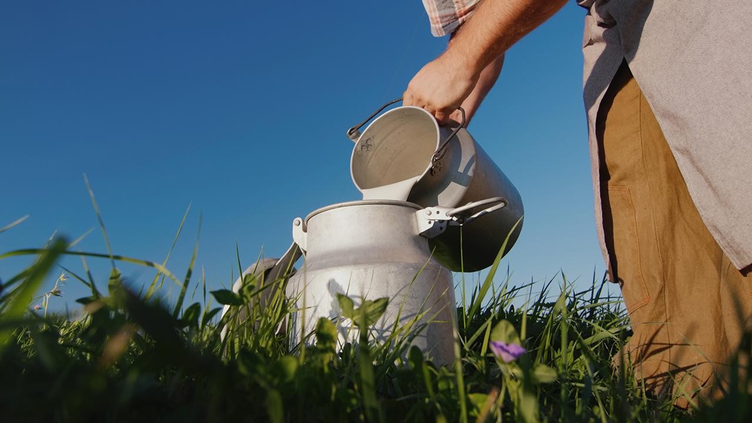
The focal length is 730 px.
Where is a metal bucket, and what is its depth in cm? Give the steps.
Position in the image: (436, 180)
Edges: (365, 120), (513, 245)
Apparent size = sqrt((513 - 365)^2 + (245 - 120)^2) = 194 px
True size ≈ 32.1 cm
Distance = focal length * true size / apparent size = 730 * 32.1 / 194 = 120.8 cm
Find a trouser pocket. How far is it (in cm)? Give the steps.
Position in the image: (624, 247)
Edges: (614, 185), (634, 310)
Apparent size = sqrt((634 - 614)^2 + (310 - 185)^2) = 127 px
True size ≈ 18.8 cm
Distance = focal length * true size / apparent size = 730 * 18.8 / 127 = 108.1 cm
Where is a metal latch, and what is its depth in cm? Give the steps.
Position in the image: (453, 215)
Edges: (418, 225), (507, 201)
Apparent size = sqrt((507 - 418)^2 + (225 - 201)^2) = 92 px
True size ≈ 13.0 cm
Distance = focal length * true size / apparent size = 730 * 13.0 / 92 = 103.2 cm
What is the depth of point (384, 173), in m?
1.250
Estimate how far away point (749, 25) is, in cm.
88.3
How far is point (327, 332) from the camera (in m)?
0.654
